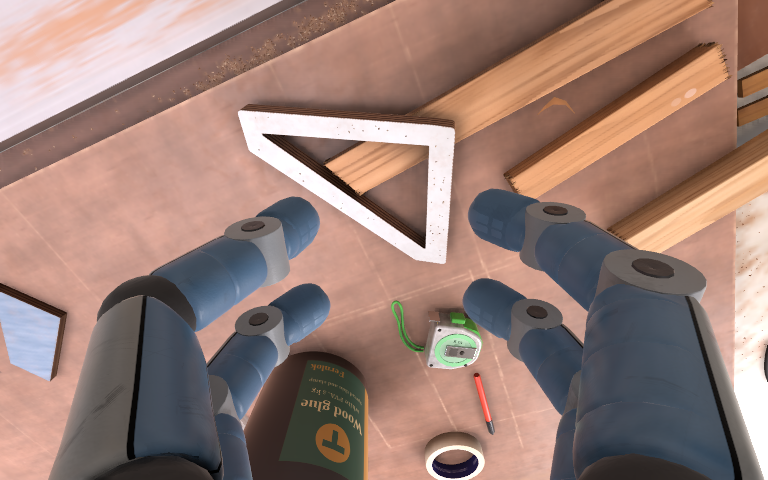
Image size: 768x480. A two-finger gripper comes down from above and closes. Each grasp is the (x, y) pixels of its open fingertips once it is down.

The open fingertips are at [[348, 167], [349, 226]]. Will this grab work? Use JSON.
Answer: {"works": true}

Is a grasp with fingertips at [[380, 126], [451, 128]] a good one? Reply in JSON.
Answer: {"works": false, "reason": "finger_hits_object"}

